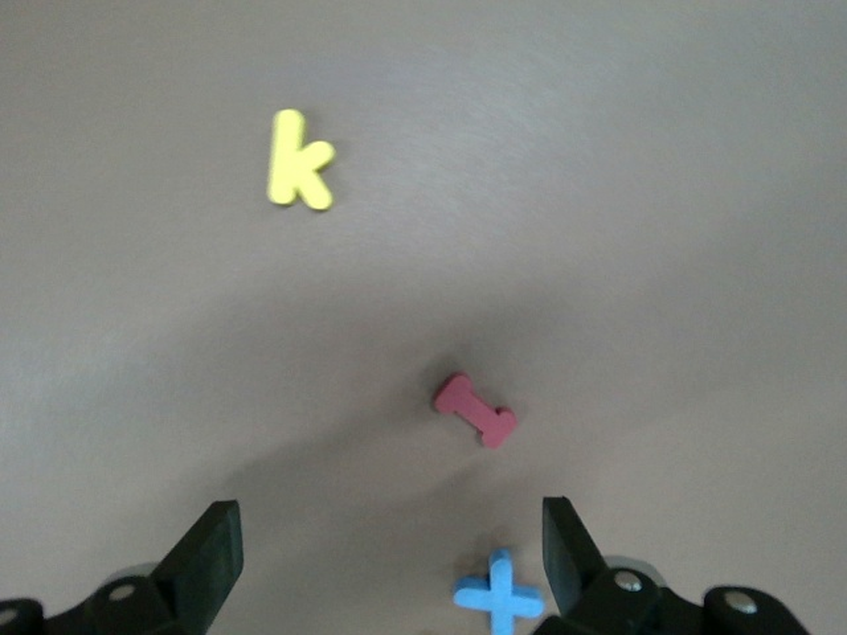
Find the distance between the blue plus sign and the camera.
It's about 8.4 inches away.
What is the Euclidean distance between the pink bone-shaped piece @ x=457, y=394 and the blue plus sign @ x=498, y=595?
I'd say 3.5 inches.
